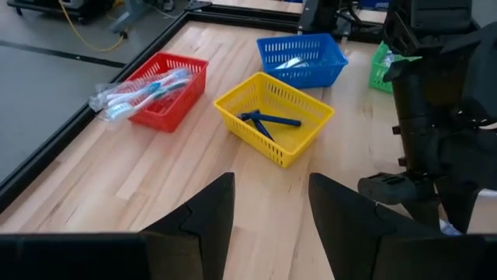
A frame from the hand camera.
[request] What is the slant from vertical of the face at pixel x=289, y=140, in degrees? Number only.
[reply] 90
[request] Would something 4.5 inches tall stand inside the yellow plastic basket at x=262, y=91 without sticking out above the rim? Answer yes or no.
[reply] No
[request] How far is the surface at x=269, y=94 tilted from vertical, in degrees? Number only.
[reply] 8
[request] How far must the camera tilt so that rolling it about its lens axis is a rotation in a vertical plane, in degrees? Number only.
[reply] 50
